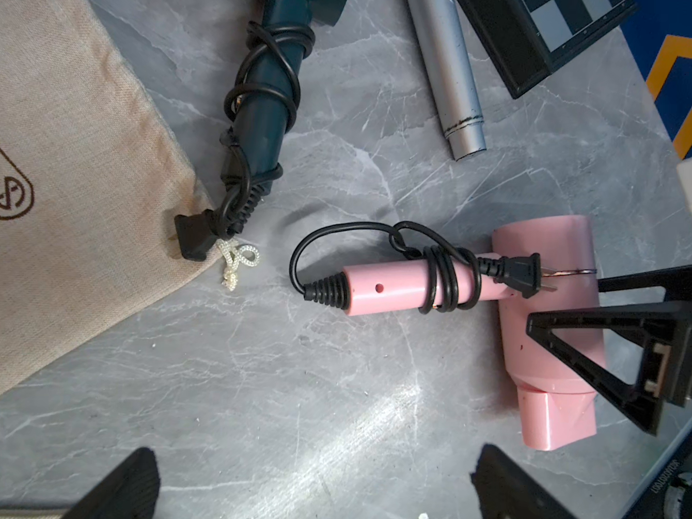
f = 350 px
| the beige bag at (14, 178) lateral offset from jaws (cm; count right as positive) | -17.6 |
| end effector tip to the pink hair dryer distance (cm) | 14.7 |
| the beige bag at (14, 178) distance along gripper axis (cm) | 14.0 |
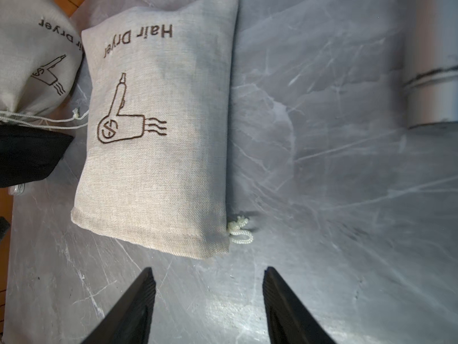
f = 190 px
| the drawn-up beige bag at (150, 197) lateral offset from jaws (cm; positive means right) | -4.9 |
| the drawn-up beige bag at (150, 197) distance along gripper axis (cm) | 7.0 |
